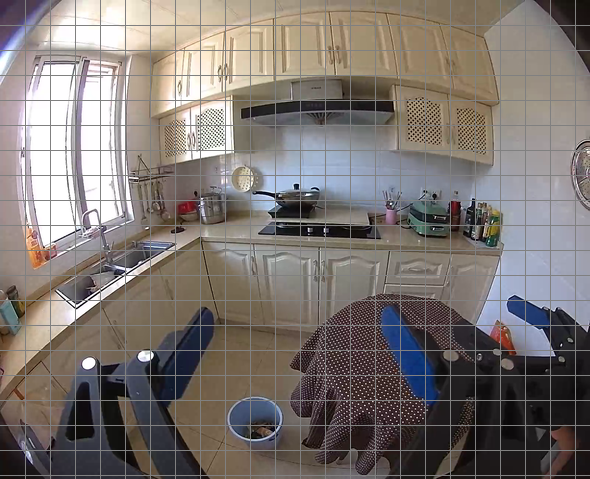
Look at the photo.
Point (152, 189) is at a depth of 1.5 m.
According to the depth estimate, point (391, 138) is 1.3 m from the camera.
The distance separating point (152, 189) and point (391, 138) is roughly 1.9 m.
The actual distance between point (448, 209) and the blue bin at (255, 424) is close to 1.8 m.
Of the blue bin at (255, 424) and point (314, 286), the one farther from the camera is point (314, 286).
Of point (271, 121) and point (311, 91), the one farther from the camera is point (271, 121).
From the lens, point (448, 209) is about 1.4 m away.
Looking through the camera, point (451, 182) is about 1.4 m away.
